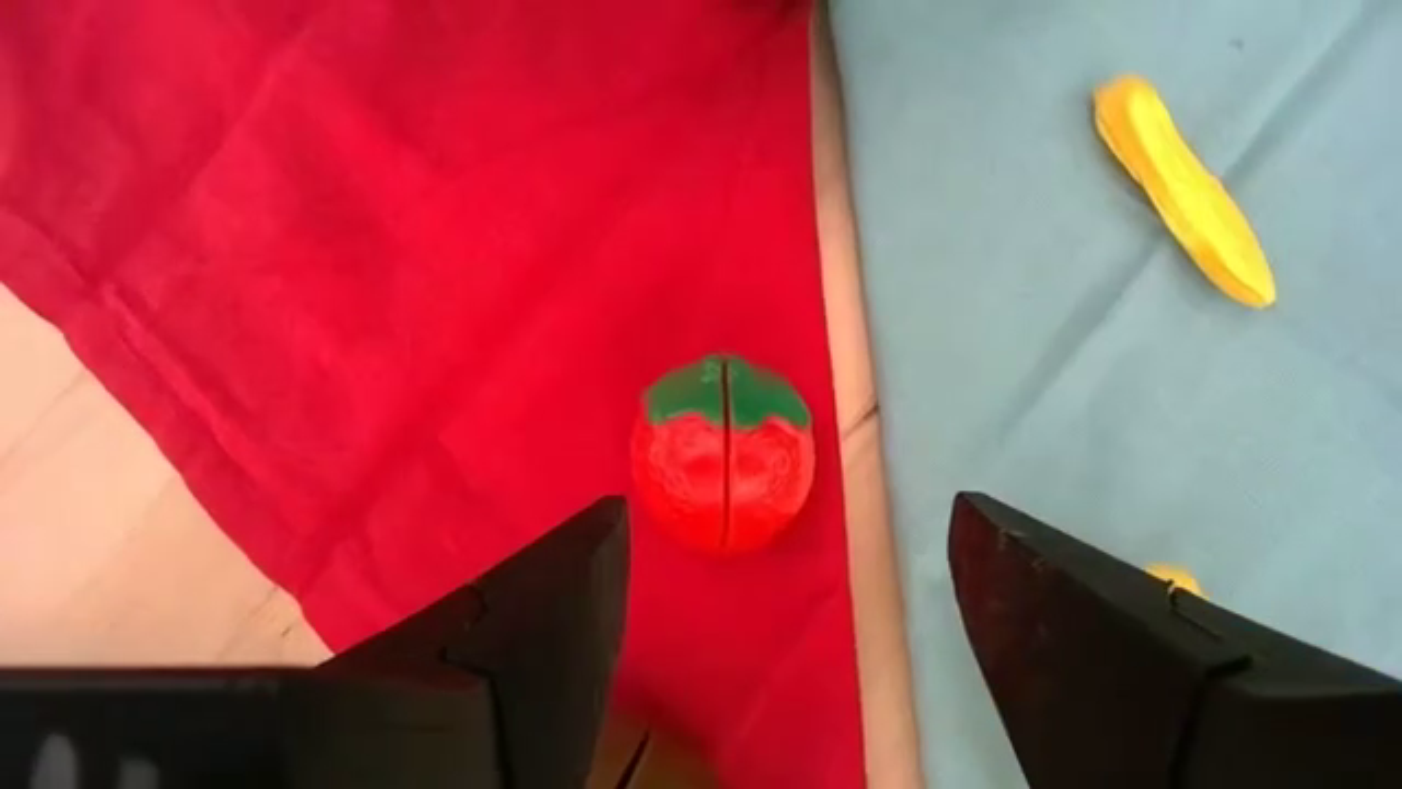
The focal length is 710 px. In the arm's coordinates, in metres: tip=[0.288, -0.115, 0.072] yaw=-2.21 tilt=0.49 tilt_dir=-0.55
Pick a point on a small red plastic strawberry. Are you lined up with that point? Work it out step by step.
Small red plastic strawberry: at (724, 454)
Going straight down, the gripper lands at: (764, 520)
Offset right in the image ≈ -0.009 m
Offset up in the image ≈ 0.014 m
Image right, in the arm's axes = (cos(yaw), sin(yaw)) = (cos(-2.21), sin(-2.21)) = (-0.597, -0.803)
Image up, in the arm's axes = (-sin(yaw), cos(yaw)) = (0.803, -0.597)
Move = offset right · image right + offset up · image up = -0.009 · (-0.597, -0.803) + 0.014 · (0.803, -0.597) = (0.017, -0.001) m
Target = tip + move = (0.288, -0.115) + (0.017, -0.001) = (0.305, -0.116) m
Distance to move = √(0.017² + (-0.001)²) = 0.017 m
Lined up (within 0.02 m)? 0.017 < 0.02, so yes
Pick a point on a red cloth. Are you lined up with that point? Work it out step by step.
Red cloth: at (395, 242)
Going straight down, the gripper lands at: (764, 520)
Offset right in the image ≈ -0.104 m
Offset up in the image ≈ 0.078 m
Image right, in the arm's axes = (cos(yaw), sin(yaw)) = (cos(-2.21), sin(-2.21)) = (-0.597, -0.803)
Image up, in the arm's axes = (-sin(yaw), cos(yaw)) = (0.803, -0.597)
Move = offset right · image right + offset up · image up = -0.104 · (-0.597, -0.803) + 0.078 · (0.803, -0.597) = (0.125, 0.037) m
Target = tip + move = (0.288, -0.115) + (0.125, 0.037) = (0.413, -0.078) m
Distance to move = √(0.125² + 0.037²) = 0.130 m
Lined up (within 0.02 m)? 0.130 ≥ 0.02, so no
